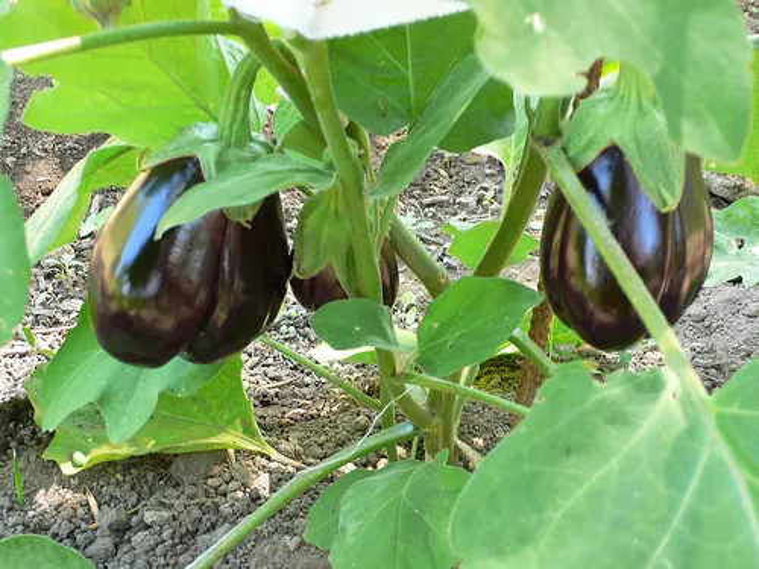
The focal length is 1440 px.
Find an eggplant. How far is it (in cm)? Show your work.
Position in the image: (184, 275)
Opposite edges: (90, 298), (286, 249)
Span in the image = sqrt((286 - 90)^2 + (298 - 249)^2) = 202 px
Physical span: about 9.9 cm
Depth = focal length * physical span / span in the image = 1440 * 9.9 / 202 = 70.6 cm
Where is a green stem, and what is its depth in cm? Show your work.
Position in the image: (620, 264)
Opposite edges: (538, 143), (702, 398)
Span in the image = sqrt((702 - 538)^2 + (398 - 143)^2) = 303 px
Physical span: about 12.2 cm
Depth = focal length * physical span / span in the image = 1440 * 12.2 / 303 = 58.0 cm
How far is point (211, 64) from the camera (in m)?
0.78
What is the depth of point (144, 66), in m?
0.77
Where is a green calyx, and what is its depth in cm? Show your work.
Position in the image: (632, 134)
Opposite edges: (594, 94), (680, 194)
Span in the image = sqrt((680 - 594)^2 + (194 - 94)^2) = 132 px
Physical span: about 5.9 cm
Depth = focal length * physical span / span in the image = 1440 * 5.9 / 132 = 64.4 cm
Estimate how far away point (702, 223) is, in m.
0.68
